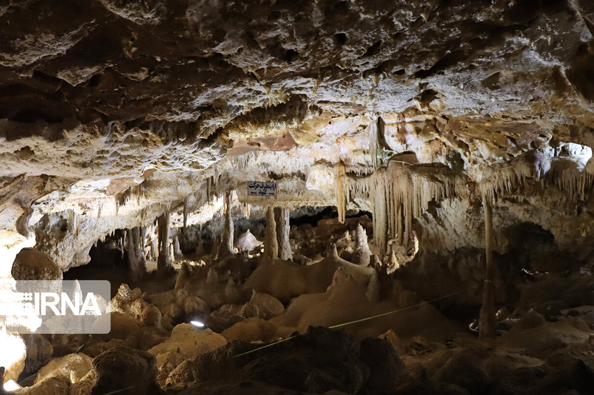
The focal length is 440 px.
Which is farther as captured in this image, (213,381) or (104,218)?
(104,218)

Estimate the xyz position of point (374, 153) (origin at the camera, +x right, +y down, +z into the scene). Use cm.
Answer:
(169, -95, 954)

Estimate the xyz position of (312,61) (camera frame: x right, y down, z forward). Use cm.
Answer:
(14, -119, 384)

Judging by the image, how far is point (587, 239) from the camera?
10.7 metres

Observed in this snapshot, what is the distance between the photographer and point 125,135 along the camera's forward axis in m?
4.76

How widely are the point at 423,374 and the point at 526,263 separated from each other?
10.4 metres

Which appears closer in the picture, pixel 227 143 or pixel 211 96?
pixel 211 96

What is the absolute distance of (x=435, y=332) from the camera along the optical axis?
737 centimetres

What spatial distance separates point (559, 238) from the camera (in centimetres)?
1156

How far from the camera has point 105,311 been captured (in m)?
9.92

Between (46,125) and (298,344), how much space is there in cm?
304

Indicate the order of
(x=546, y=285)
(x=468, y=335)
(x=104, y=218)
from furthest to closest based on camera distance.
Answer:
(x=104, y=218) > (x=546, y=285) > (x=468, y=335)

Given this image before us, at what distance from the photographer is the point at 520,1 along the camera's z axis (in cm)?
308

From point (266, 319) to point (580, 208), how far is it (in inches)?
295

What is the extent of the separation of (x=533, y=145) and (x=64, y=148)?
289 inches

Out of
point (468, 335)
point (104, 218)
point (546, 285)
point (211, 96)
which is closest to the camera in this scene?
point (211, 96)

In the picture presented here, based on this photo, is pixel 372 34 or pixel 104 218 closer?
pixel 372 34

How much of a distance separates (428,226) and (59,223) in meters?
10.3

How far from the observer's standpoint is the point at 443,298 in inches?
329

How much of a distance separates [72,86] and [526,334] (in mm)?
6251

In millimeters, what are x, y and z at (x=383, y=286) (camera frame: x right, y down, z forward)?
(1656, 1709, 8426)

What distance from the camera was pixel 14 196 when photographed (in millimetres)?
6377

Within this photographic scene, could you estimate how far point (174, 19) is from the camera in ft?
9.40
